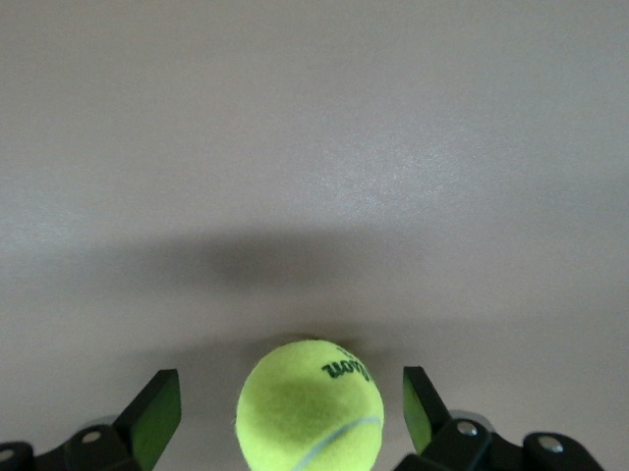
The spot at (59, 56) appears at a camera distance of 0.196 metres.
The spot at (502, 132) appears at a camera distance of 0.196 metres.
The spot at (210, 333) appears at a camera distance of 0.203 metres.
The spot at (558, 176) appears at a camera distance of 0.196 metres.
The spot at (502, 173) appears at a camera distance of 0.197 metres.
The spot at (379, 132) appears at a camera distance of 0.196 metres.
